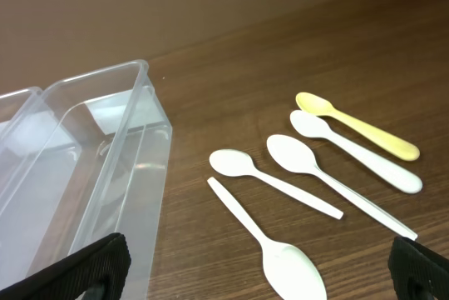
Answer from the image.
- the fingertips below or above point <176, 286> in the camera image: above
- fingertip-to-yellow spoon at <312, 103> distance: 281 millimetres
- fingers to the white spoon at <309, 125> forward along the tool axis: 234 millimetres
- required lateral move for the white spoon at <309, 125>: right
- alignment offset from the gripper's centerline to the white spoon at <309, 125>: 59 millimetres to the right, then 37 millimetres down
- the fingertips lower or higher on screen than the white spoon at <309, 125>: lower
